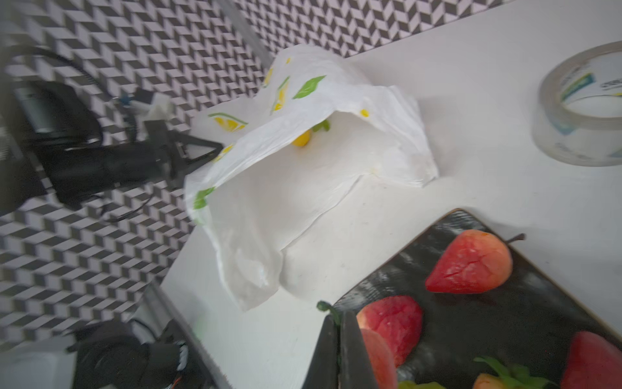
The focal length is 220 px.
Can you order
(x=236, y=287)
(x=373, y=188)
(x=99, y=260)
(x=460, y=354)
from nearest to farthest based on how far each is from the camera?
(x=460, y=354) → (x=236, y=287) → (x=373, y=188) → (x=99, y=260)

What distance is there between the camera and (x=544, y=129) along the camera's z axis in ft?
0.725

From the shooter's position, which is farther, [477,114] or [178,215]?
[178,215]

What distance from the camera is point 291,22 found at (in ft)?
1.913

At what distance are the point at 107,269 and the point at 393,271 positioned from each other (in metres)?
0.634

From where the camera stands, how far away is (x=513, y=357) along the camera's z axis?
16.3cm

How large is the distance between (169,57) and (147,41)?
49 mm

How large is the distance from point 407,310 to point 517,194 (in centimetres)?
16.2

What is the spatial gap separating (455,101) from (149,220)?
69.7 cm

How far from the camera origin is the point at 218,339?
0.341 m

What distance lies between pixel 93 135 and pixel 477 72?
525 millimetres

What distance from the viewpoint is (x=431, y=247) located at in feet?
0.772

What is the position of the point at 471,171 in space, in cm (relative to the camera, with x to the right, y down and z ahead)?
(18.3, -2.9, 26.1)

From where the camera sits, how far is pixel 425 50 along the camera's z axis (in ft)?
1.337

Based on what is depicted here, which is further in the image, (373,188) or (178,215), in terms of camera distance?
(178,215)

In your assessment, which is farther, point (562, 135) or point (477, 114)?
point (477, 114)

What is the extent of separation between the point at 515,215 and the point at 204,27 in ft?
2.680

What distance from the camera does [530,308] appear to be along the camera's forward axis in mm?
173

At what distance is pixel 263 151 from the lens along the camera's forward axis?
22.4cm

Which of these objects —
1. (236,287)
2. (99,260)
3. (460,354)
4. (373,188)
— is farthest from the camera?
(99,260)

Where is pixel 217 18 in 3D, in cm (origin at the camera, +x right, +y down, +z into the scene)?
(-30.3, -49.6, 64.4)

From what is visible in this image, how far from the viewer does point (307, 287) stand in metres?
0.302

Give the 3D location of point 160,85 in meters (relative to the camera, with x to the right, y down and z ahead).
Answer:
(-0.419, -0.276, 0.572)
